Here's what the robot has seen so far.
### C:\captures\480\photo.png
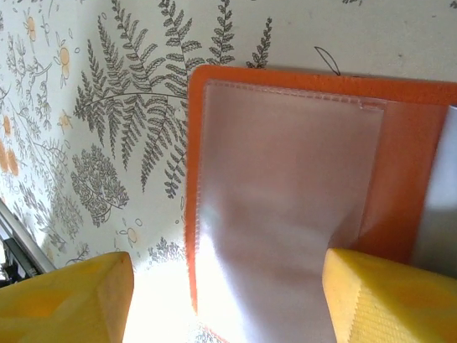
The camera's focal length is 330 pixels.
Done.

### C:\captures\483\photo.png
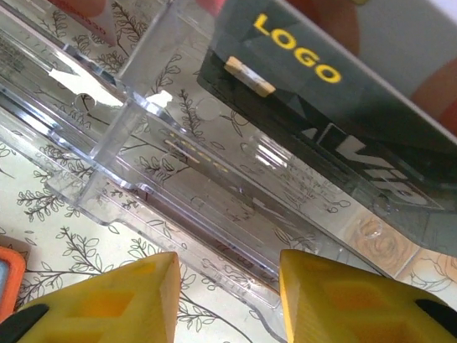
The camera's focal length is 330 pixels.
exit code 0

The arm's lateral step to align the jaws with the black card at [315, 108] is 1.6 centimeters right.
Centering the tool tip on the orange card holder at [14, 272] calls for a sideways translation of 9.1 centimeters left.
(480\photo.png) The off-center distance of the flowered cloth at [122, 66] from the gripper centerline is 5.3 centimeters left.
